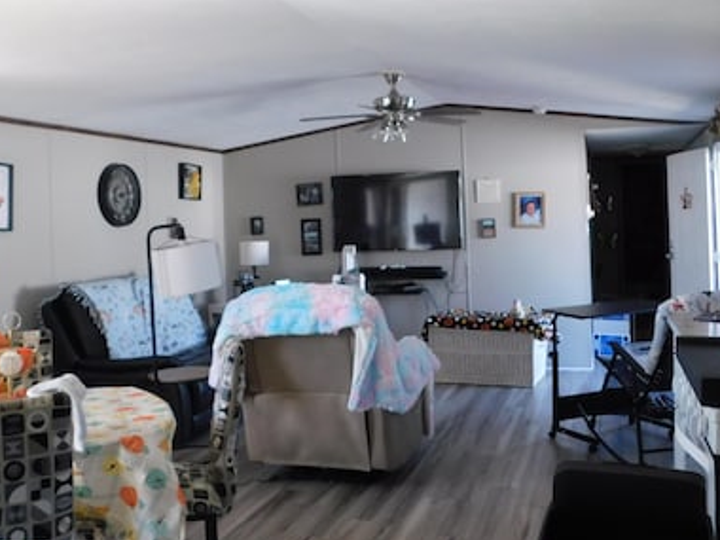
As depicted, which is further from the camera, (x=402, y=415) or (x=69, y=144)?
(x=69, y=144)

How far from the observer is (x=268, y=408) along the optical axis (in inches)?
168

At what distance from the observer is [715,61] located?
12.3 feet

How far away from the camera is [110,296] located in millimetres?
5728

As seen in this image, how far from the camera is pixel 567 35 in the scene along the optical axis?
3.52 m

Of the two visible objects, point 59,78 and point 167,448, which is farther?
point 59,78

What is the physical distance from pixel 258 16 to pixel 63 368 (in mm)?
2881

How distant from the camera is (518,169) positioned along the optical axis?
7289 millimetres

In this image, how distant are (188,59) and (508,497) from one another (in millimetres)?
2988

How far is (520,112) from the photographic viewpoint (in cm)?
722

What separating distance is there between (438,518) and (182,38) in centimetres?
274

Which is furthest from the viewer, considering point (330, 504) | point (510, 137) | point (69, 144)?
point (510, 137)

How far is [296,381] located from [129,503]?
5.85 feet

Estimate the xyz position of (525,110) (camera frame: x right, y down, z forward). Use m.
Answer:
(1.61, -1.55, 7.17)

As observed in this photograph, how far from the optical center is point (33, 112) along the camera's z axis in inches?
203

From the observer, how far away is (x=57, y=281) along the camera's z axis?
5.69 m

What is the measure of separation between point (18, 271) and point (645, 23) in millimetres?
4359

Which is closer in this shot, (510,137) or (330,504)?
(330,504)

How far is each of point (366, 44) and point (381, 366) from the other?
1.92 m

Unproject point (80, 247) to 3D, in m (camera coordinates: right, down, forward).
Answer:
(-2.19, -0.19, 5.94)

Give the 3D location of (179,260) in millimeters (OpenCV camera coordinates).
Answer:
(-972, -57, 4079)

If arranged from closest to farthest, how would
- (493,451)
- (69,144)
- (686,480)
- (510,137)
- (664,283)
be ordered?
(686,480)
(493,451)
(69,144)
(510,137)
(664,283)

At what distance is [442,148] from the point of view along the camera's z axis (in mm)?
7517
